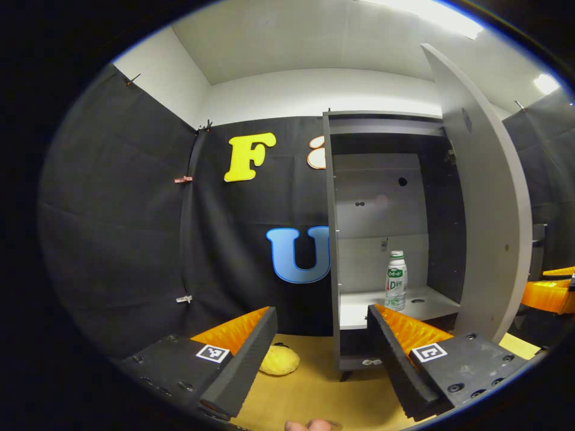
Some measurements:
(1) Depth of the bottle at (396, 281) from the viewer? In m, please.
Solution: 0.430
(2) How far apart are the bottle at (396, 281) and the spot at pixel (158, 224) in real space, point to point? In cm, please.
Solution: 99.8
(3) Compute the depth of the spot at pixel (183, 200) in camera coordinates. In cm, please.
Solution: 95.9
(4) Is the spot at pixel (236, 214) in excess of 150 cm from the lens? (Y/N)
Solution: N.
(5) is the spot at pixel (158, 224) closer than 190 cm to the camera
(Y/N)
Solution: Y.
